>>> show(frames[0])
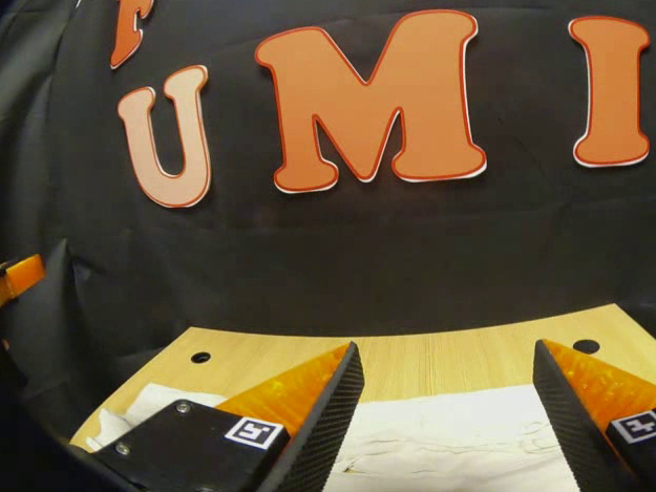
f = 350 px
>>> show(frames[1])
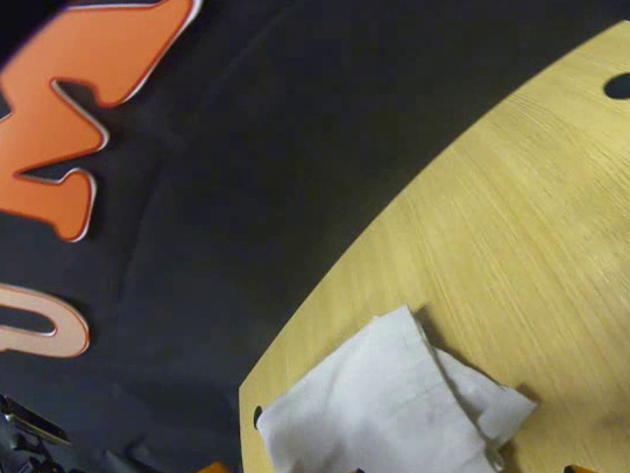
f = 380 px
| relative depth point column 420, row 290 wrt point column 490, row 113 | -6.4 cm |
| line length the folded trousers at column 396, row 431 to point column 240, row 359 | 53.1 cm |
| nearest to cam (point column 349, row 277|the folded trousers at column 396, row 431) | the folded trousers at column 396, row 431 |
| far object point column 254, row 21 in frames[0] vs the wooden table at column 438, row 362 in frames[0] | the wooden table at column 438, row 362 in frames[0] |
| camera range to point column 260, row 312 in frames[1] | 65.6 cm |
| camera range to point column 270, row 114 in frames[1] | 41.5 cm |
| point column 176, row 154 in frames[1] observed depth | 42.8 cm |
